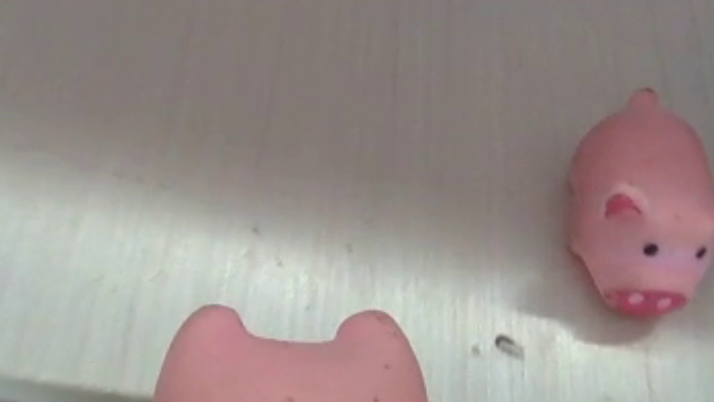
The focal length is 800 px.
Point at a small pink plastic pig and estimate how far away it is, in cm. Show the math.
Position in the image: (649, 219)
Opposite edges: (585, 137), (701, 276)
Apparent size = √((701 − 585)² + (276 − 137)²) = 181 px
True size ≈ 4.0 cm
Distance = focal length × true size ÷ apparent size = 800 × 4.0 ÷ 181 = 17.7 cm
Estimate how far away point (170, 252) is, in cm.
18.4
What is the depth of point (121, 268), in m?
0.181
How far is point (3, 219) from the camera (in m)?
0.185
